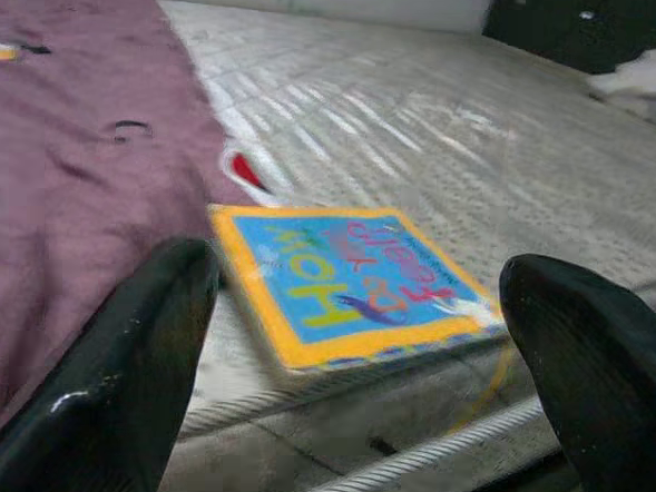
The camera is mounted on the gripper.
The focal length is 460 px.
(1) distance camera the book at 353,281
Solution: 31.7 cm.
(2) Give me the range from the camera to the spot at pixel 98,344.
Solution: 6.2 cm.
(3) Work out which of the spot at pixel 62,360 and the spot at pixel 323,91 is closer to the camera.
Solution: The spot at pixel 62,360.
(4) how far away is the spot at pixel 355,238 from the camera in this shot
Solution: 37.1 cm.
(5) Tell me the distance from the viewpoint to the spot at pixel 354,168.
Solution: 52.4 cm.
